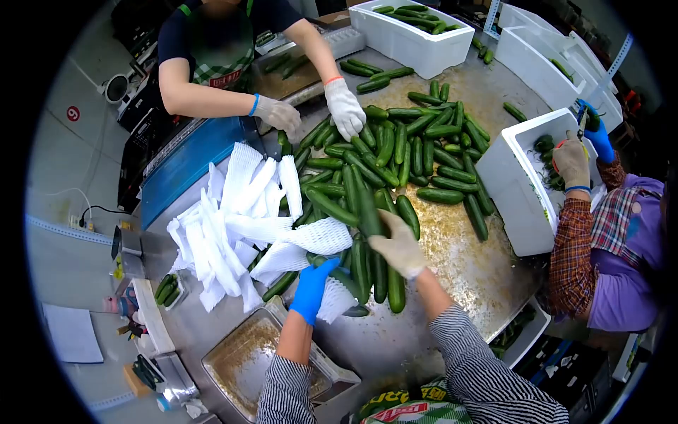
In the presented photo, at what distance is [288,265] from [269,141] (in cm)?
44.2

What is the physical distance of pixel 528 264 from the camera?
47.0 centimetres

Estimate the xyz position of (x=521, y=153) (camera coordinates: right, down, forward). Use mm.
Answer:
(358, -130, 345)

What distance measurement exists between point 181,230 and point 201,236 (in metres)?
0.12

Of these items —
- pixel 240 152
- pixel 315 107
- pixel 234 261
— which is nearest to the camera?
pixel 234 261

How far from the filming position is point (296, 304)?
13.26 inches

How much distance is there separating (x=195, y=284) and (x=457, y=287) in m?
0.86

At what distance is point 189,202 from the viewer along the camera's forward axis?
0.50m

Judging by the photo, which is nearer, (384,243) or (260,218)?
(384,243)

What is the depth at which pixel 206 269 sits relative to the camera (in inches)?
18.32

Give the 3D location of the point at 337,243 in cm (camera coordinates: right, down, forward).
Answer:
(-3.7, 6.6, 49.6)

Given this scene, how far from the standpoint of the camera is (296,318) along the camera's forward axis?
1.048 feet

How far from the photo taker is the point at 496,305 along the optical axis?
1.488 feet

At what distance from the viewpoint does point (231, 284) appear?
47.3 centimetres

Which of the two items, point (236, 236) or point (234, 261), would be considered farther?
point (236, 236)

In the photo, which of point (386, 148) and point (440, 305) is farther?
point (386, 148)

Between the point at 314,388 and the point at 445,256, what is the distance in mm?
449

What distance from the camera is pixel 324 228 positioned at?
1.626 feet

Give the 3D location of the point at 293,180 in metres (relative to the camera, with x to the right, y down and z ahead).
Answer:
(-0.152, -0.085, 0.521)

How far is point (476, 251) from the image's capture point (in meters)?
0.50

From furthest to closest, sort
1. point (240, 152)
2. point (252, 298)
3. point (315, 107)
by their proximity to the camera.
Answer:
point (315, 107) → point (252, 298) → point (240, 152)

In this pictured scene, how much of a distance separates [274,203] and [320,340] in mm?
373

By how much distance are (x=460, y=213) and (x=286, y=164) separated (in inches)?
18.73
